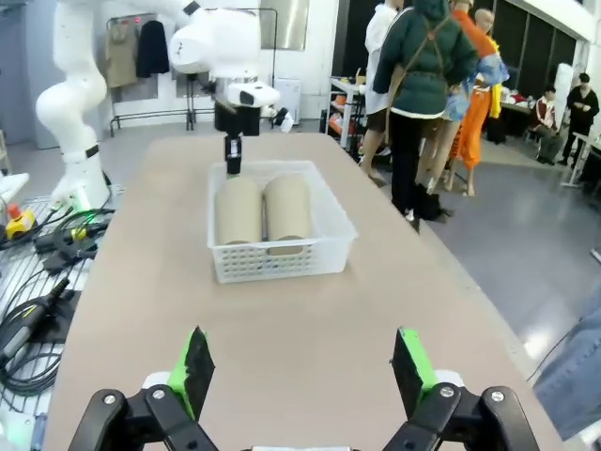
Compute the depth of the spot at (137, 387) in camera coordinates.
13.0 inches
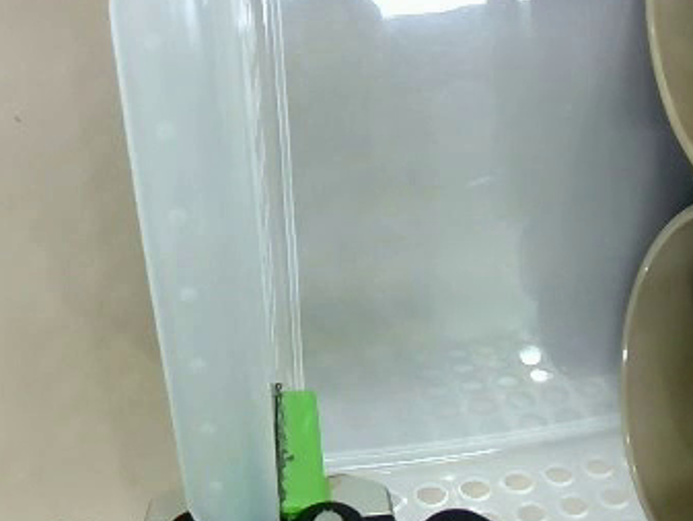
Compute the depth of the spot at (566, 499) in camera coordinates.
7.7 inches
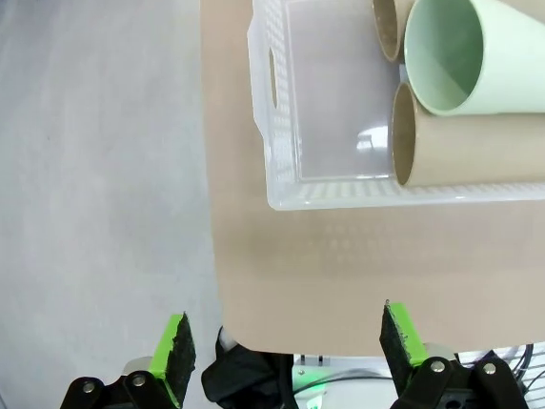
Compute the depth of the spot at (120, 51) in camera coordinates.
43.5 inches
